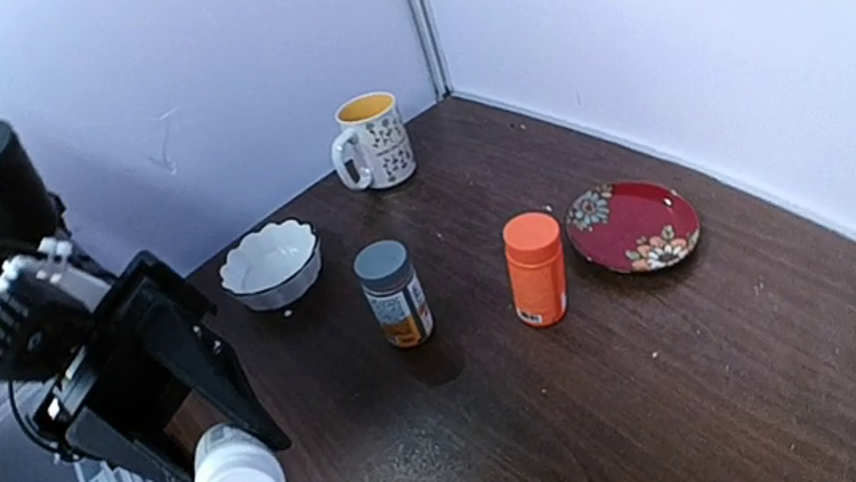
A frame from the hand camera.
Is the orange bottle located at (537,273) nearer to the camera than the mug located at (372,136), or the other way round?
the orange bottle
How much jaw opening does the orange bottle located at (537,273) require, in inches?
2.0 in
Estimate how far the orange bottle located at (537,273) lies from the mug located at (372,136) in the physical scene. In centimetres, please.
34.4 cm
